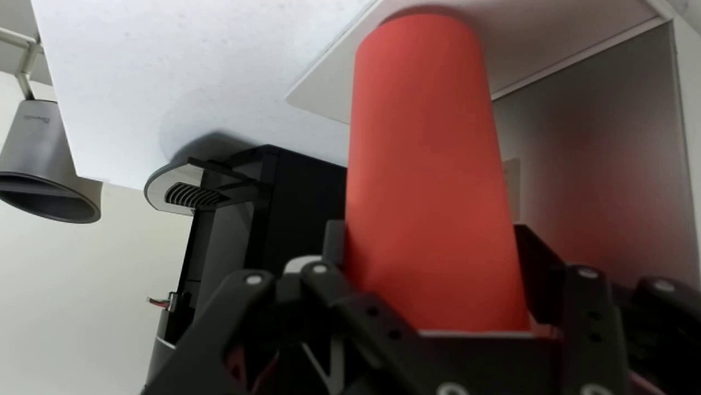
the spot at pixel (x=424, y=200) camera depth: 142 mm.
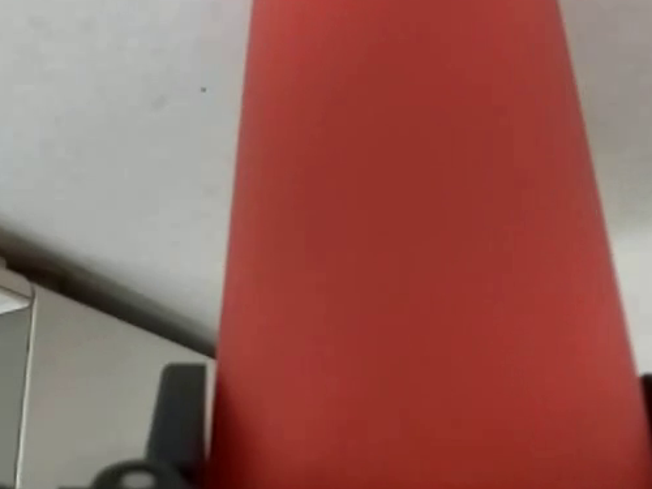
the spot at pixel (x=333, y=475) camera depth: 129 mm.
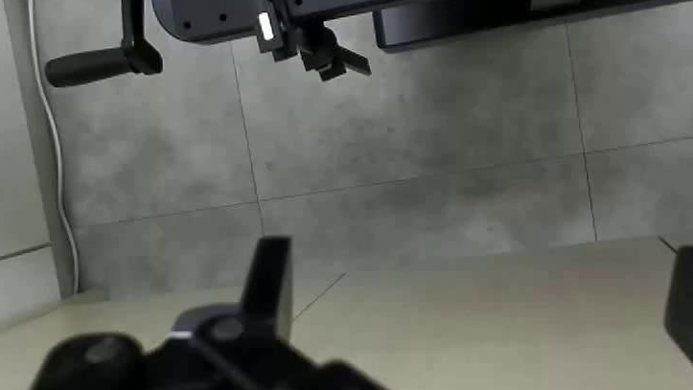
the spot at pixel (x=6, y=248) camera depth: 1341 mm.
